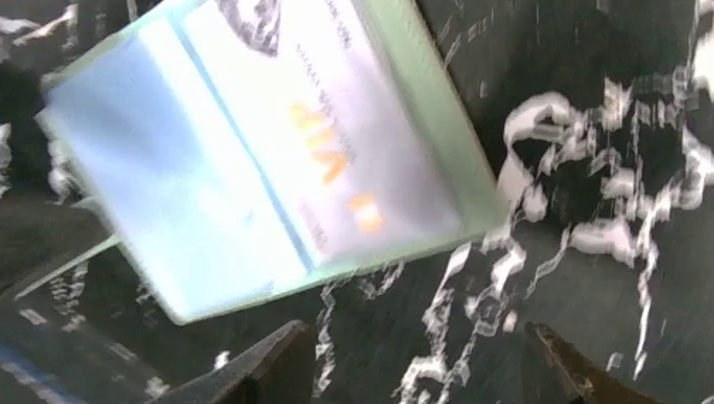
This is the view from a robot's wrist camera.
**Question:** How far off is the surface at x=633, y=397 from whoever took this picture?
**Answer:** 87 millimeters

**Question:** Identify the one closer to the camera: the surface at x=9, y=17 or the card holder near x=255, y=128.
**Answer:** the card holder near x=255, y=128

**Question:** Give me the range from the camera to the surface at x=611, y=84.
**Answer:** 154 millimeters

**Question:** What is the distance between the surface at x=9, y=17 and the card holder near x=255, y=128, measured point to point?
**Answer:** 113 millimeters

**Question:** how far the surface at x=633, y=397 from the surface at x=244, y=51
**Answer:** 153 millimeters

**Question:** Which one's nearer, the surface at x=696, y=357 or the surface at x=220, y=262?
**Answer:** the surface at x=696, y=357

